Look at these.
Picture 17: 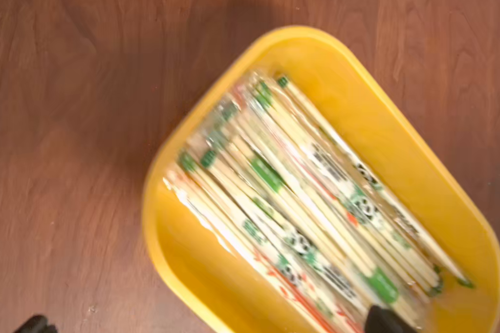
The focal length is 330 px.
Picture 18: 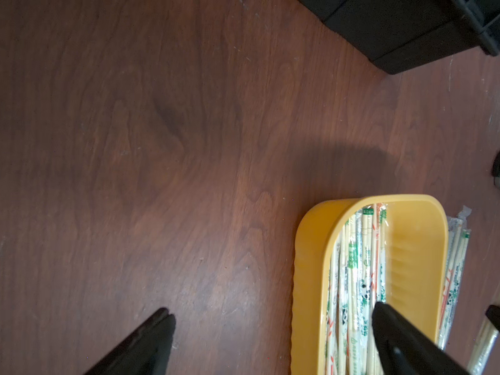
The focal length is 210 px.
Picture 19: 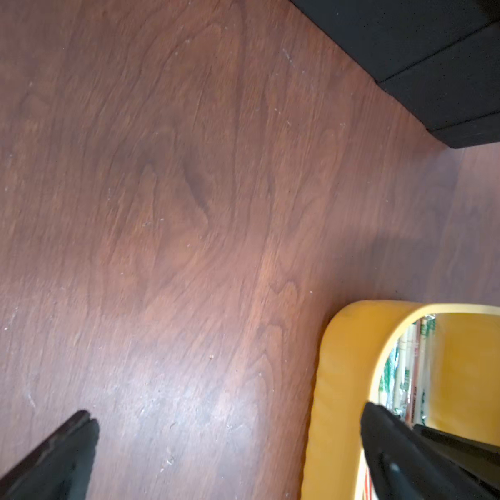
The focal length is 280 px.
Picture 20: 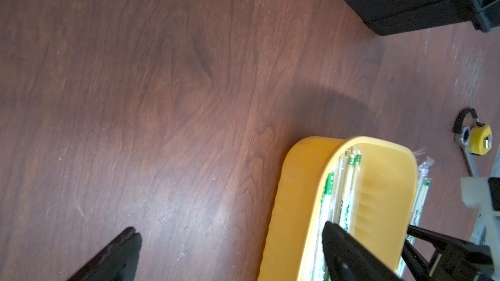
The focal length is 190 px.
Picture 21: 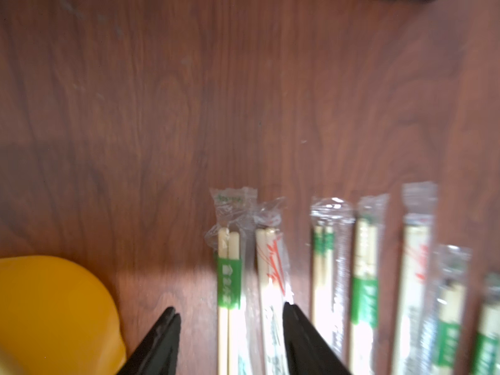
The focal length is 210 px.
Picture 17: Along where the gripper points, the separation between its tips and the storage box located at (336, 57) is 0.140 m.
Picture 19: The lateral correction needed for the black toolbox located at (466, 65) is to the right.
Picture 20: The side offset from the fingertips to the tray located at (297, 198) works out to 0.061 m to the right.
